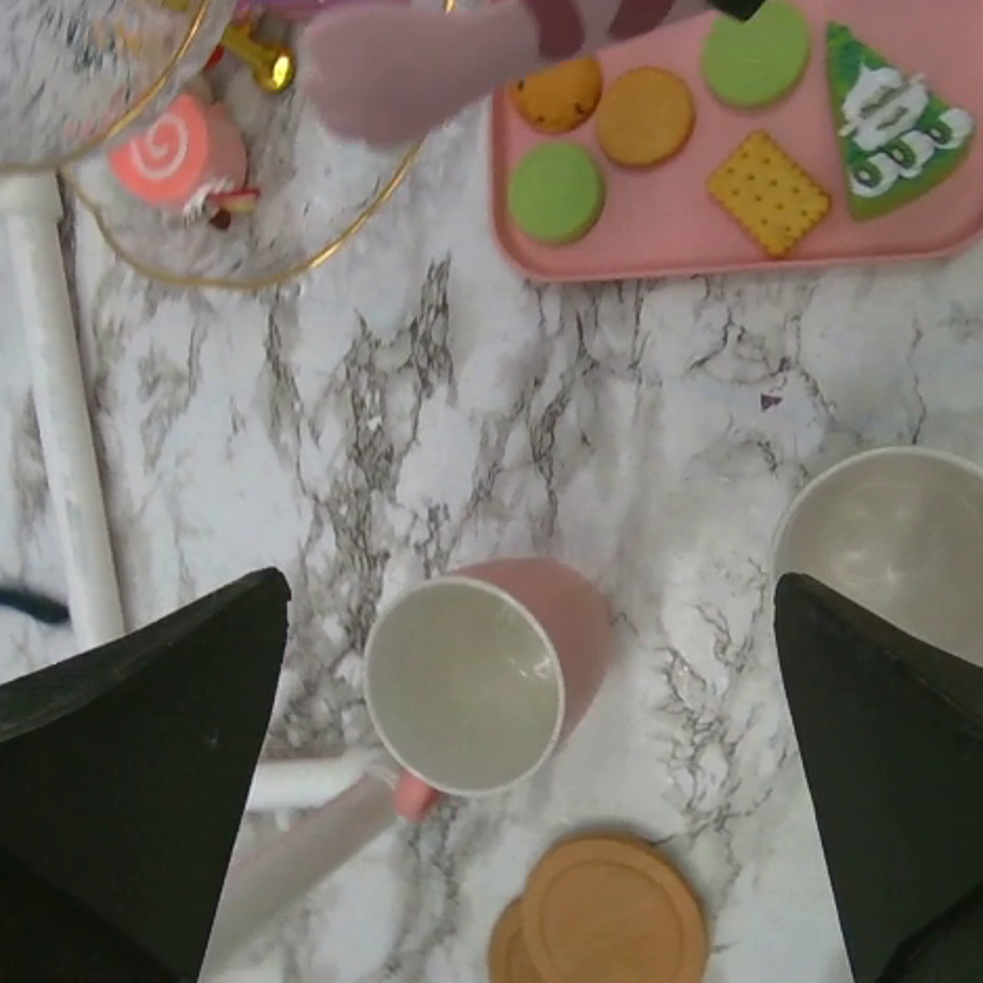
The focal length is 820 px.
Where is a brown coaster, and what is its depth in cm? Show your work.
Location: (613, 914)
Endpoints: (522, 908), (698, 908)
Apparent span = 698 - 522 = 176 px
Real span ≈ 8.6 cm
Distance from the camera = focal length × real span / apparent span = 820 × 8.6 / 176 = 40.1 cm
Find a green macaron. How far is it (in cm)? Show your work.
Location: (753, 59)
Endpoints: (702, 75), (809, 38)
Apparent span = √((809 - 702)² + (75 - 38)²) = 113 px
Real span ≈ 4.5 cm
Distance from the camera = focal length × real span / apparent span = 820 × 4.5 / 113 = 32.7 cm
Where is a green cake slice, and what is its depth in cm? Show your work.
Location: (906, 139)
Endpoints: (837, 123), (950, 105)
Apparent span = √((950 - 837)² + (123 - 105)²) = 114 px
Real span ≈ 4.0 cm
Distance from the camera = focal length × real span / apparent span = 820 × 4.0 / 114 = 28.8 cm
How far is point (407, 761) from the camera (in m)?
0.310
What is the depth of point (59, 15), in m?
0.325
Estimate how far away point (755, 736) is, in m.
0.371
